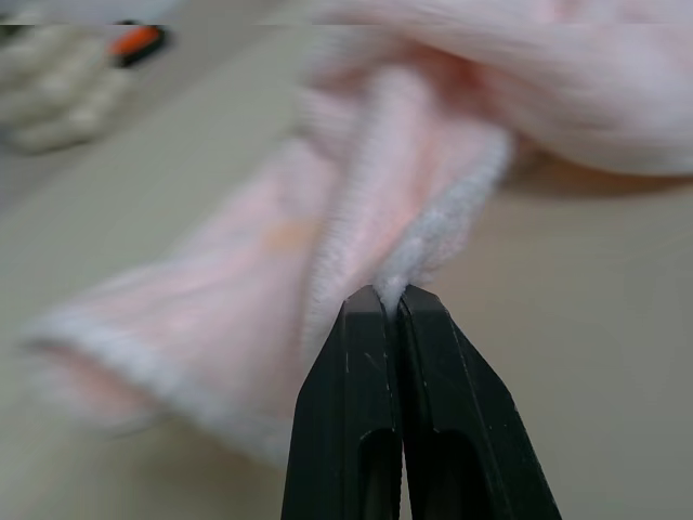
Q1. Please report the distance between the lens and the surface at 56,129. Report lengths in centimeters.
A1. Around 34.6 cm.

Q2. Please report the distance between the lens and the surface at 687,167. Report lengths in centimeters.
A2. Around 14.0 cm.

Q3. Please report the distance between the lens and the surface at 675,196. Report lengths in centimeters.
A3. Around 14.1 cm.

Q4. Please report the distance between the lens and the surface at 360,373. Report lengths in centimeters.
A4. Around 6.6 cm.

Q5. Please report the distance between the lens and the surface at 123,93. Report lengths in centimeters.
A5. Around 37.6 cm.

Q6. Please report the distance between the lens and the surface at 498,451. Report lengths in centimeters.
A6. Around 5.7 cm.

